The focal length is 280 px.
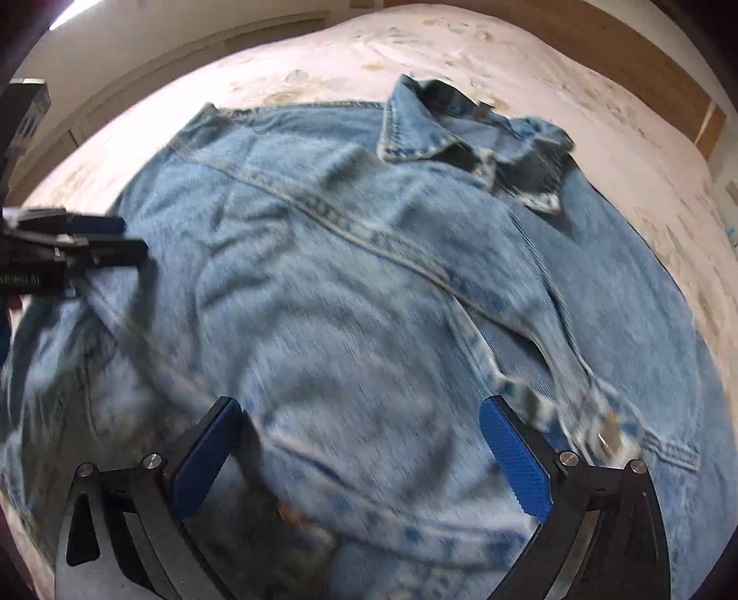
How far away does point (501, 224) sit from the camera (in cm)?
13.2

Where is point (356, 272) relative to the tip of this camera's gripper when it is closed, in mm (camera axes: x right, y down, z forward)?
(-5, -58, 14)

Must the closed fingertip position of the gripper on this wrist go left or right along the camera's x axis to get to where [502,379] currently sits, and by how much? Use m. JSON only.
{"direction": "right", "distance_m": 0.061}

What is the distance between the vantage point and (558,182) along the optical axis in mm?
181

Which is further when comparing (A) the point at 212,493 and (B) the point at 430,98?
(B) the point at 430,98

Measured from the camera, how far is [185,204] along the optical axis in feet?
0.555

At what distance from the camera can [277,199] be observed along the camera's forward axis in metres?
0.164

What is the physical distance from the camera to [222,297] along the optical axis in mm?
140

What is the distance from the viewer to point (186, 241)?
0.509ft

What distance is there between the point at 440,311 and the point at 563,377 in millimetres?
77

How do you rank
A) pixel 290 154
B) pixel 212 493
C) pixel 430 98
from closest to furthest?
1. pixel 212 493
2. pixel 290 154
3. pixel 430 98

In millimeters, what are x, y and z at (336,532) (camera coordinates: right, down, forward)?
(-11, 87, 89)

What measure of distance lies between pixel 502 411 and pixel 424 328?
51 mm

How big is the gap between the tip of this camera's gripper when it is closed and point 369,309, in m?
0.039

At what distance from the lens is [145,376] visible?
11.9 centimetres

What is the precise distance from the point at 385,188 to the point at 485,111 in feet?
0.650

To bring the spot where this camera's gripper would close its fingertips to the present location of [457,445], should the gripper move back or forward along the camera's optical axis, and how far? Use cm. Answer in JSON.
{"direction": "back", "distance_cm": 2.1}

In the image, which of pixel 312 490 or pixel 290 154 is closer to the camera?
pixel 312 490

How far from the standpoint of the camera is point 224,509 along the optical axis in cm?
9.0

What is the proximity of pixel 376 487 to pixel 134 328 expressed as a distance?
6.29 inches

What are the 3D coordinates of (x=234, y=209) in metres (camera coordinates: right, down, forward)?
(-0.084, -0.069, 0.165)

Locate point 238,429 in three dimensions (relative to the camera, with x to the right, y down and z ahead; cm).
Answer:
(-5.2, 4.8, 10.4)

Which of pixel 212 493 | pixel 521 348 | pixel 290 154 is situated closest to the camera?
pixel 212 493

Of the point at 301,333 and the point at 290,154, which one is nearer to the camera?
the point at 301,333

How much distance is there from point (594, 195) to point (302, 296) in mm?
253

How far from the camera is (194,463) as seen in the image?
0.066 m

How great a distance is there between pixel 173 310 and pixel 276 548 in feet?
0.435
